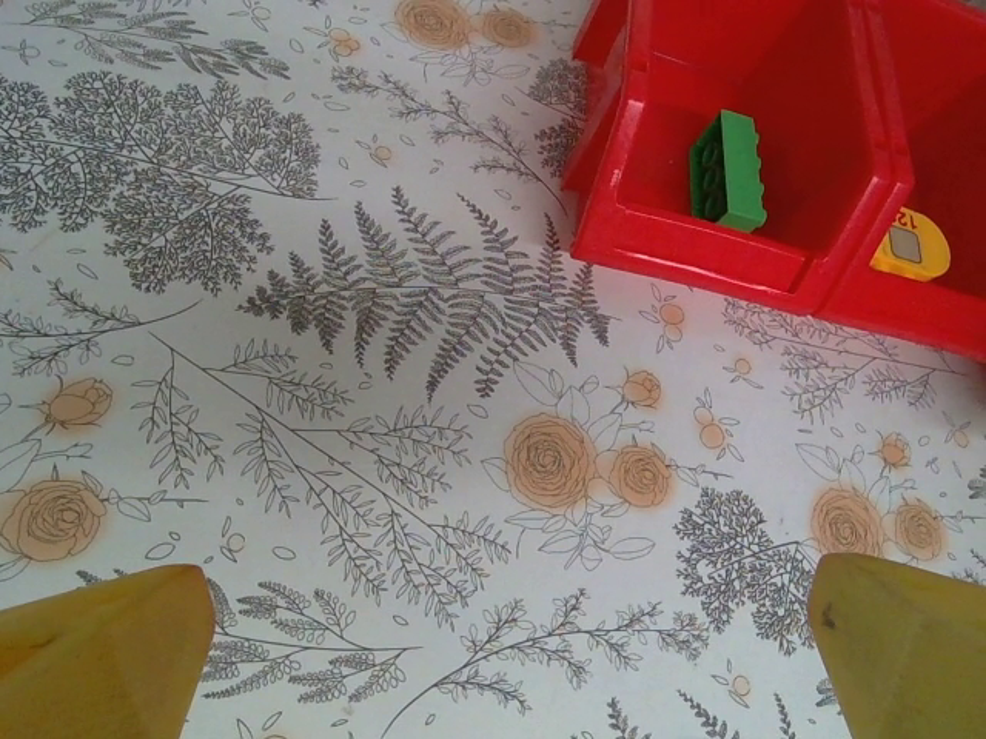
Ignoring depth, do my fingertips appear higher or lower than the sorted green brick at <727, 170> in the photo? Lower.
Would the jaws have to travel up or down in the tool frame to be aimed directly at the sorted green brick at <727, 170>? Up.
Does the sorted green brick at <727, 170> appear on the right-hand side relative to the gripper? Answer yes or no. Yes.
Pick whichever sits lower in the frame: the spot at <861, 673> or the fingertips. The spot at <861, 673>.
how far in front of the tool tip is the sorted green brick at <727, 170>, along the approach Approx. 0.232 metres.
